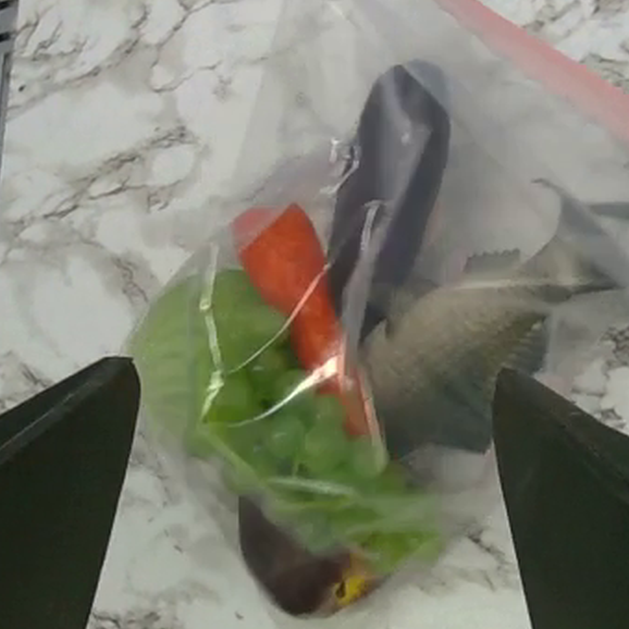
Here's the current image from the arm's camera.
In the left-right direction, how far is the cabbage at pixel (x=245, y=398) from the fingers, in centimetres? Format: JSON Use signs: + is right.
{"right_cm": -3}
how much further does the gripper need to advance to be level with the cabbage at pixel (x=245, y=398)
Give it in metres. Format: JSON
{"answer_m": 0.08}
